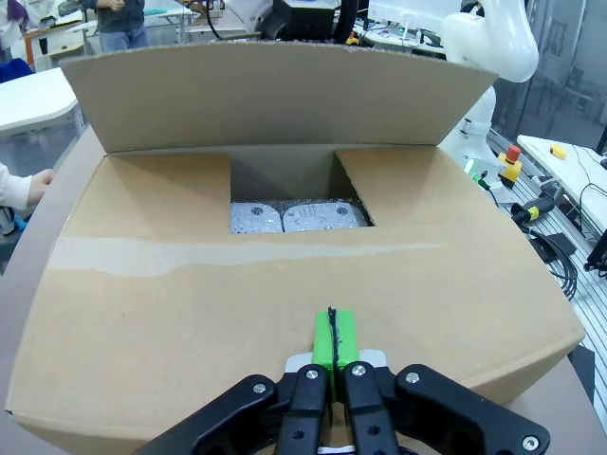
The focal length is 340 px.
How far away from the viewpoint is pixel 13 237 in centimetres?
95.6

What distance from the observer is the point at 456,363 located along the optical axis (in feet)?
0.512

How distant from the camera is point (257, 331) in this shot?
0.537 ft

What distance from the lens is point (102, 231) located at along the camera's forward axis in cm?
20.7

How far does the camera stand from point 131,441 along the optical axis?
11.7cm

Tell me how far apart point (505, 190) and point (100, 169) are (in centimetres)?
83.7

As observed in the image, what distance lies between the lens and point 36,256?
310mm

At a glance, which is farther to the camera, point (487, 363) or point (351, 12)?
point (351, 12)

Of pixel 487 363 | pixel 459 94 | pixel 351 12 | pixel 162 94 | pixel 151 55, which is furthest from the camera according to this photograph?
pixel 351 12

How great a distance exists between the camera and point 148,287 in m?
0.177

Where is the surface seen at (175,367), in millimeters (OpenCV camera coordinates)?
(-58, 63, 144)

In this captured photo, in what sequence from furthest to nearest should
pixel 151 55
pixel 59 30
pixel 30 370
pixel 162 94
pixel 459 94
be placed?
pixel 59 30 → pixel 459 94 → pixel 162 94 → pixel 151 55 → pixel 30 370

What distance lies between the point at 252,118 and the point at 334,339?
0.206 meters

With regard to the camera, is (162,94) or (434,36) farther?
(434,36)

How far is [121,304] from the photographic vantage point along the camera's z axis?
165 millimetres

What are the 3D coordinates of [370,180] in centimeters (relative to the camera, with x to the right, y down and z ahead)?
(5.8, -4.2, 28.1)

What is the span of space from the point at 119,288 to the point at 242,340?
7.8 cm

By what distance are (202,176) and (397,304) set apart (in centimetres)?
17.7

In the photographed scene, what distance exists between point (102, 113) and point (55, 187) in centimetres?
26.6

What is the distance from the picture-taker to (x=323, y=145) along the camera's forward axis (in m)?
0.322

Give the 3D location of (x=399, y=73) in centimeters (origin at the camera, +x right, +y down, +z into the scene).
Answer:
(7.7, -12.3, 24.1)

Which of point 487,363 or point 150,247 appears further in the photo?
point 150,247

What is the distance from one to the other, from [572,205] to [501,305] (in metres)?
0.869
